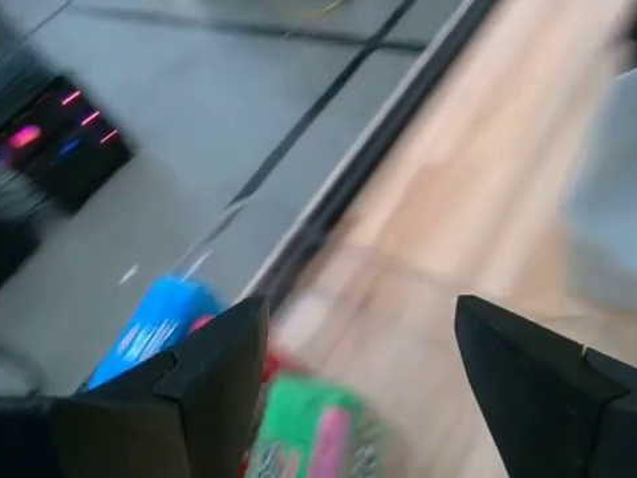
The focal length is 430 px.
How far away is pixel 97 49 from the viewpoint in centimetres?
304.8

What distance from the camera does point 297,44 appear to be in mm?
2216

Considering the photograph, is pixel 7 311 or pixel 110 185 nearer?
pixel 7 311

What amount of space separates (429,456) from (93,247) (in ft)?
6.284

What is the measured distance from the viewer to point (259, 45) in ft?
7.677

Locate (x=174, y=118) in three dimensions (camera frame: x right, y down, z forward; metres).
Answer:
(-0.744, -0.621, 2.232)

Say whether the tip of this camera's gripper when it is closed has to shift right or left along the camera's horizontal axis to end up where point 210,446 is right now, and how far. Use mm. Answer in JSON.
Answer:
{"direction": "left", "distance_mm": 30}

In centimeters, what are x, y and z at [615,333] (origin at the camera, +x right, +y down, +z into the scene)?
(18.6, 5.9, 26.3)

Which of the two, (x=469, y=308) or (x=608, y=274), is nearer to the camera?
(x=469, y=308)

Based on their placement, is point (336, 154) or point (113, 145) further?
point (113, 145)

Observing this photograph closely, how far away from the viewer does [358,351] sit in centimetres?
31.5

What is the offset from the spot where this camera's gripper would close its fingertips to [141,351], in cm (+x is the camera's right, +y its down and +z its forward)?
(-10.0, 3.6, 10.4)

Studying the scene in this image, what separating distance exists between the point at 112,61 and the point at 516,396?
131.60 inches

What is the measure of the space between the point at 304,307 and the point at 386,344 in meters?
0.076

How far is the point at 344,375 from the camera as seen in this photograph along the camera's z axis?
30.9 cm

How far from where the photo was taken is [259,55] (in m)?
2.289

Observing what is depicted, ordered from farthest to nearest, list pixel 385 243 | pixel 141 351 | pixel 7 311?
1. pixel 7 311
2. pixel 385 243
3. pixel 141 351

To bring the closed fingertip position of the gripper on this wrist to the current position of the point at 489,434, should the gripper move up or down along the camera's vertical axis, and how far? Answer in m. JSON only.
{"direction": "down", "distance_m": 0.099}

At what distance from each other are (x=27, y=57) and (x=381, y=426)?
7.463 ft

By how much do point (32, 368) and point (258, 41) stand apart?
188.9cm

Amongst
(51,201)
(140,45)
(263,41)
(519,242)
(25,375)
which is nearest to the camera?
(519,242)

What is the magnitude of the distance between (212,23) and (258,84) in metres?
0.860

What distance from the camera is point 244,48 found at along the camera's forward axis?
2.373 meters

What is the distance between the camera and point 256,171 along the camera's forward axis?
1.787m

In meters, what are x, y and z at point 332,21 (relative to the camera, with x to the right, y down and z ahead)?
(0.072, -1.122, 2.219)

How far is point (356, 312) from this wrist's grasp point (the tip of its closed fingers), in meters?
0.227

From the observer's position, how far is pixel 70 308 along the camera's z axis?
1701 millimetres
